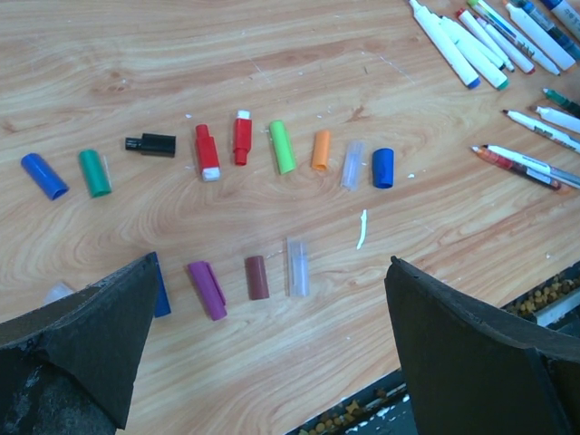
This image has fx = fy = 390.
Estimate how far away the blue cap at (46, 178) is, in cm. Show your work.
Actual size ≈ 3.3 cm
Opposite edges: (26, 155), (61, 196)
Size in the image = √((61 - 26)² + (196 - 155)²) = 54 px
Depth = focal length × actual size / size in the image = 390 × 3.3 / 54 = 23.8 cm
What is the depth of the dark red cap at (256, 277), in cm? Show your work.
Actual size ≈ 3.1 cm
Opposite edges: (253, 255), (259, 299)
Size in the image = √((259 - 253)² + (299 - 255)²) = 44 px
Depth = focal length × actual size / size in the image = 390 × 3.1 / 44 = 27.5 cm
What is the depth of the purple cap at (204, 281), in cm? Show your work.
Actual size ≈ 4.1 cm
Opposite edges: (196, 262), (221, 318)
Size in the image = √((221 - 196)² + (318 - 262)²) = 61 px
Depth = focal length × actual size / size in the image = 390 × 4.1 / 61 = 26.2 cm
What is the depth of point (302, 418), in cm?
27.3
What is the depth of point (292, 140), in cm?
31.3
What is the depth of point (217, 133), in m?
0.295
